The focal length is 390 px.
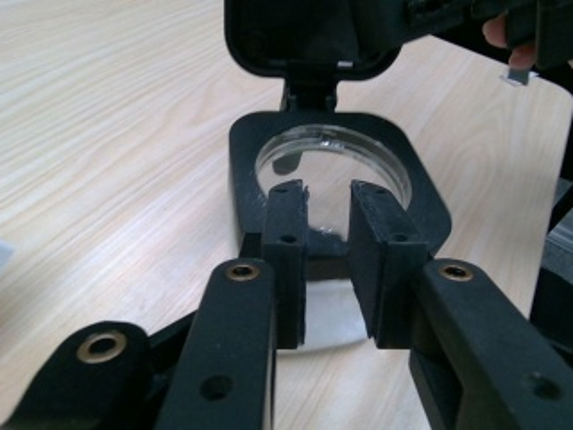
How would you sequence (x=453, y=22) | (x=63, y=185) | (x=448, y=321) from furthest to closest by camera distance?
(x=63, y=185) > (x=453, y=22) > (x=448, y=321)

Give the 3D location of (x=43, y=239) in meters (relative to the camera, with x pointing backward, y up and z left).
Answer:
(-0.205, -0.013, 0.126)

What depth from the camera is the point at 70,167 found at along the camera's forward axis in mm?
240

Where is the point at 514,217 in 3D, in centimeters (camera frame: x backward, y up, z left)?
(-25.6, -0.2, -15.4)

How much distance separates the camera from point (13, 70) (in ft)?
0.975

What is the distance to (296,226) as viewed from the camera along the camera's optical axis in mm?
86

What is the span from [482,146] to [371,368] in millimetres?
215

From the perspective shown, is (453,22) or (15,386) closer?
(453,22)

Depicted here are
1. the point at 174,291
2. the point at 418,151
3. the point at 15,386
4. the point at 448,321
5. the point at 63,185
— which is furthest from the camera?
the point at 418,151

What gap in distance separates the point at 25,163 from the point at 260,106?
161 mm

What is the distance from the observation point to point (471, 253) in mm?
232

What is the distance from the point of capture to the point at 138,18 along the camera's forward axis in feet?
1.232

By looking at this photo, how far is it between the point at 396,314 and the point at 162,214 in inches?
6.79

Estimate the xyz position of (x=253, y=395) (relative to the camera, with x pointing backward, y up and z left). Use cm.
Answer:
(-4.8, -2.2, 0.4)

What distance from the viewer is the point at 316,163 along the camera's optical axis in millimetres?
165

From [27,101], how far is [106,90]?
0.051 m

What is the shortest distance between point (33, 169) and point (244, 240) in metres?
0.188

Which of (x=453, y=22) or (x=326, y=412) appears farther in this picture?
(x=326, y=412)

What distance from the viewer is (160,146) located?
0.262 meters

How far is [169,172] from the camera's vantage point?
0.247 meters

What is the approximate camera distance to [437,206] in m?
0.139

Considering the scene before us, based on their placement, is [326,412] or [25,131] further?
[25,131]

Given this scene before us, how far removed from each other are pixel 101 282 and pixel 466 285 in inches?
6.90
